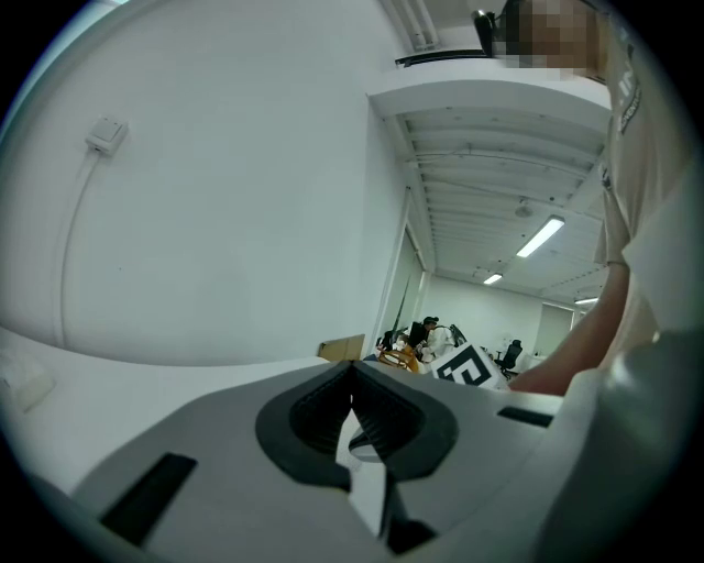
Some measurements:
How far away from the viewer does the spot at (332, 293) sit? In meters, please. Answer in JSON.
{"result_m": 0.936}
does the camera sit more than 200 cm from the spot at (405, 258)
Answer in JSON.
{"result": true}
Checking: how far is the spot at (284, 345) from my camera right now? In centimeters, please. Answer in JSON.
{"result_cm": 68.6}
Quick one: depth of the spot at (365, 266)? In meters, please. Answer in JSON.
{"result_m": 1.229}
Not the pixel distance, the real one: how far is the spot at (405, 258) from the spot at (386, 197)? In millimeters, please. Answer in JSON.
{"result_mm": 1617}
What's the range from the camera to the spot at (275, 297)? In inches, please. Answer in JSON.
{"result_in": 24.0}
